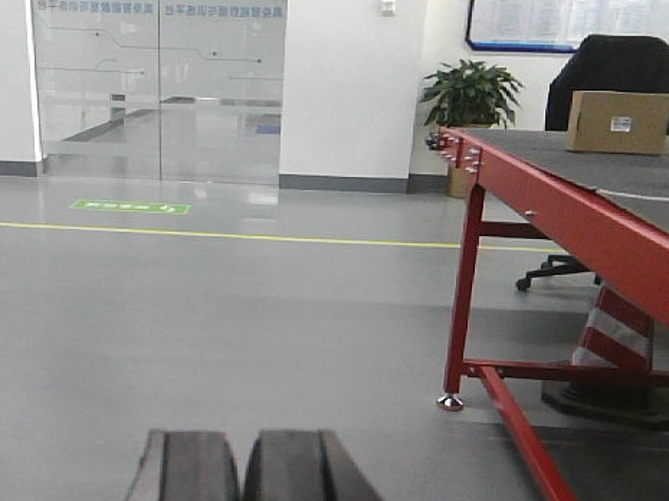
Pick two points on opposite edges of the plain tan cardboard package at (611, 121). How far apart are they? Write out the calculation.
Actual size ≈ 24.4 cm
Endpoints: (570, 120), (667, 124)
Size in the image = √((667 − 570)² + (124 − 120)²) = 97 px
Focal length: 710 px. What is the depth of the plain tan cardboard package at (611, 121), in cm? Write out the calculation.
Depth = focal length × actual size / size in the image = 710 × 24.4 / 97 = 178.6 cm
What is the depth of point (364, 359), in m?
2.377
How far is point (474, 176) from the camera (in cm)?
190.4
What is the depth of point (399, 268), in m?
3.368
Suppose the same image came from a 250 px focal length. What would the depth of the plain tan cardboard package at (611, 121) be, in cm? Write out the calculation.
Depth = focal length × actual size / size in the image = 250 × 24.4 / 97 = 62.9 cm
